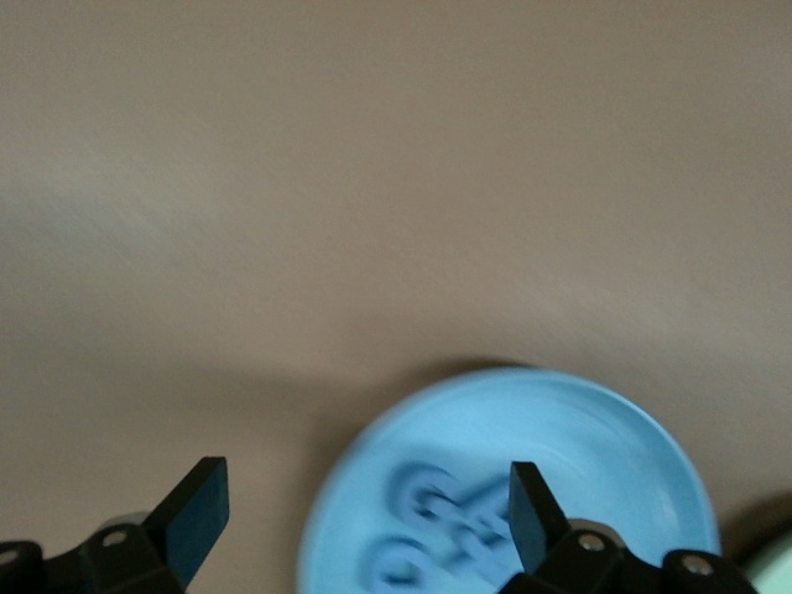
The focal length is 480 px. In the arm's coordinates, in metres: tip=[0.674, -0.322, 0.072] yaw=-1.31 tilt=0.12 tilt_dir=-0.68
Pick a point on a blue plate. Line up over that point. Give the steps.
Blue plate: pixel (408, 514)
Where the gripper would land: (366, 441)
Offset right in the picture ≈ 0.020 m
Offset up in the picture ≈ -0.043 m
Picture right, in the arm's axes = (cos(yaw), sin(yaw)) = (cos(-1.31), sin(-1.31)) = (0.258, -0.966)
Picture up, in the arm's axes = (-sin(yaw), cos(yaw)) = (0.966, 0.258)
Move = offset right × picture right + offset up × picture up = 0.020 × (0.258, -0.966) + (-0.043) × (0.966, 0.258) = (-0.036, -0.030) m
Target = tip + move = (0.674, -0.322) + (-0.036, -0.030) = (0.638, -0.352) m
Distance to move = √((-0.036)² + (-0.030)²) = 0.047 m
Lined up already (within 0.02 m)? 0.047 ≥ 0.02, so no
